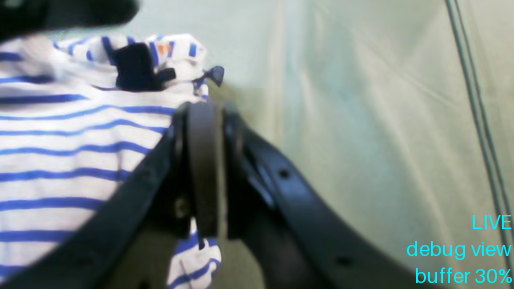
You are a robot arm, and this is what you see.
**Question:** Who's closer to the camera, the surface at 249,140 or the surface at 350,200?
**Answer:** the surface at 249,140

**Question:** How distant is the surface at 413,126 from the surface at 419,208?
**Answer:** 0.061 m

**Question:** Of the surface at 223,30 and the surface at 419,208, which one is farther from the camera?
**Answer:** the surface at 223,30

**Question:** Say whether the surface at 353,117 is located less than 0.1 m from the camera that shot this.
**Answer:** no

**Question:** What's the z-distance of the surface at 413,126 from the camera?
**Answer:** 0.242 m

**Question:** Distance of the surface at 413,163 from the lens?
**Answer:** 0.227 m

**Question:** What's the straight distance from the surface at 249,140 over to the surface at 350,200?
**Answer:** 0.142 m

